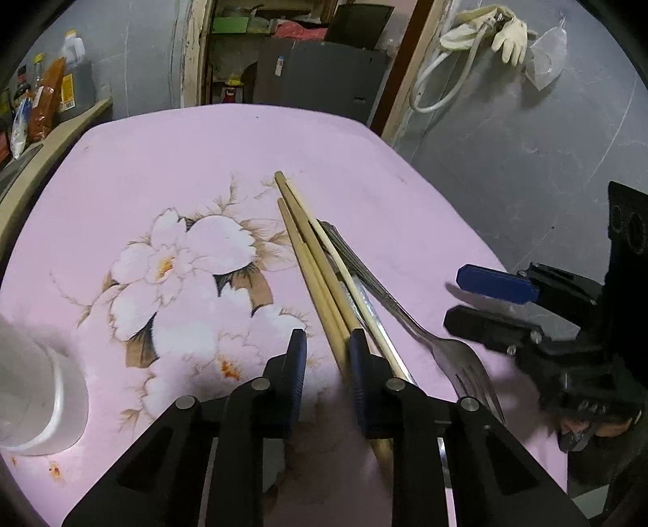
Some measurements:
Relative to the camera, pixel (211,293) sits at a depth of 12.7 cm.
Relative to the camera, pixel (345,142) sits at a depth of 28.1 cm.
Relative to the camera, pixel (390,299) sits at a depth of 15.3 cm.
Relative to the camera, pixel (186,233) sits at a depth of 14.6 cm.
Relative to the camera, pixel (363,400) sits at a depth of 7.4 cm.
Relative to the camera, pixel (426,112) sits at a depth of 67.2 cm.
